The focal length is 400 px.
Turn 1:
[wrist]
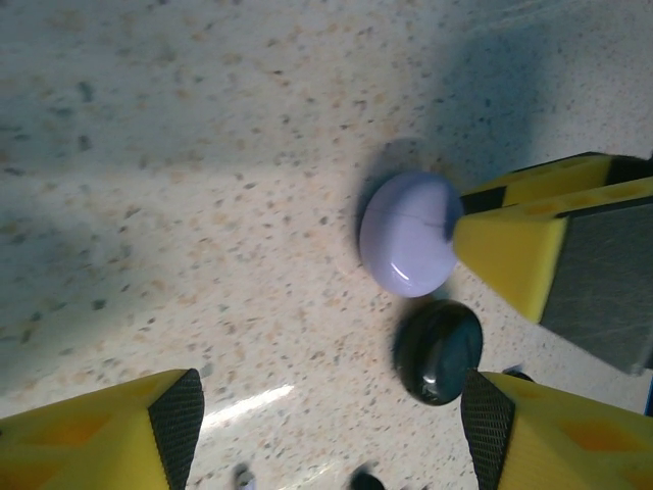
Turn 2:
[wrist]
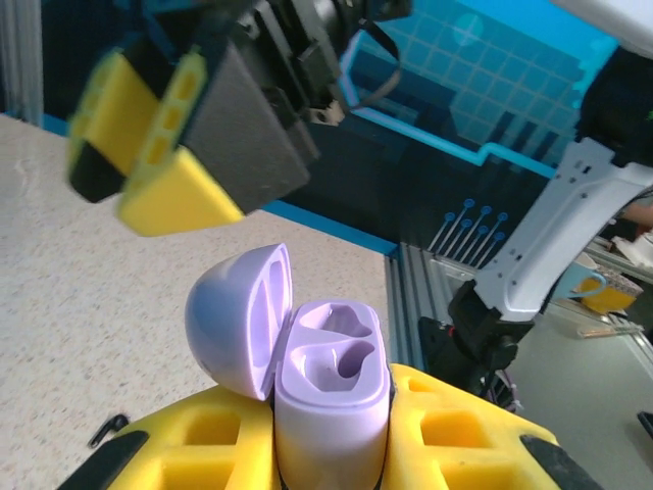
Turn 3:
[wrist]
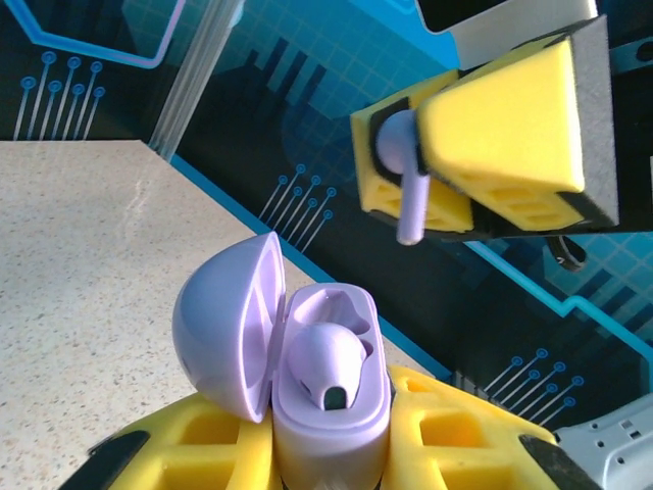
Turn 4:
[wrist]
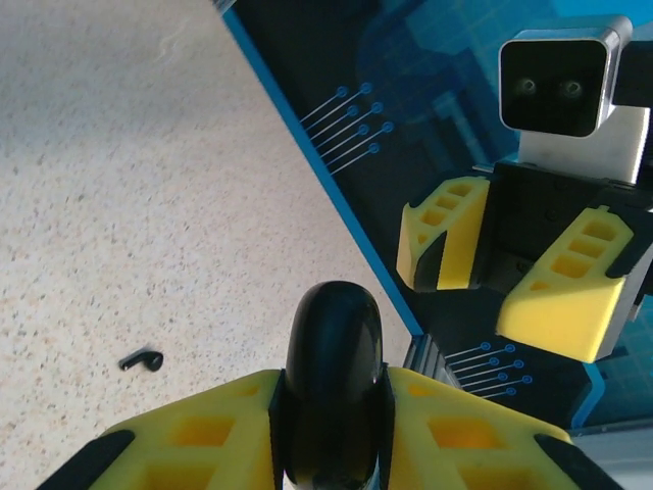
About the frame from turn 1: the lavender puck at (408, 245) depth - 14 centimetres
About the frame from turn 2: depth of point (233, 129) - 13 centimetres
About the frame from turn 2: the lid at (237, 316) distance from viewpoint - 6 centimetres
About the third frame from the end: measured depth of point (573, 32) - 58 centimetres
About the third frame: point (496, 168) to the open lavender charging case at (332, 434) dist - 7 centimetres
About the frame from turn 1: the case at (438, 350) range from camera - 17 centimetres
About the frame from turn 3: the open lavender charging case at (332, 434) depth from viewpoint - 6 centimetres
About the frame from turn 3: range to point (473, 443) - 6 centimetres
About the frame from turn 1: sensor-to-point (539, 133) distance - 23 centimetres
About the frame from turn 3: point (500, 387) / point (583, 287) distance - 23 centimetres
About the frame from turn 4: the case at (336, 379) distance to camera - 8 centimetres
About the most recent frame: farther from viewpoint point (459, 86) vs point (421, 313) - point (421, 313)
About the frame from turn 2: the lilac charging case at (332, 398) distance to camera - 6 centimetres
